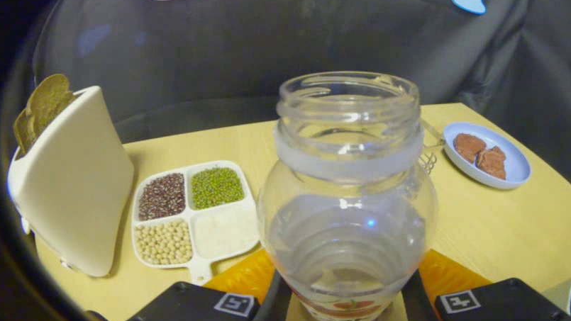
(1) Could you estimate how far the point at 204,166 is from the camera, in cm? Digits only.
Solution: 30
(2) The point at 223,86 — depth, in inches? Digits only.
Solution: 19
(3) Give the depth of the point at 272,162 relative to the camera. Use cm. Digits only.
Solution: 32
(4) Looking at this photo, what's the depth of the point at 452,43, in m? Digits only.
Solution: 0.47
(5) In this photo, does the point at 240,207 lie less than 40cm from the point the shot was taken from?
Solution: Yes
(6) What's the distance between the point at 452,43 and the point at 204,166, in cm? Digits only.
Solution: 73
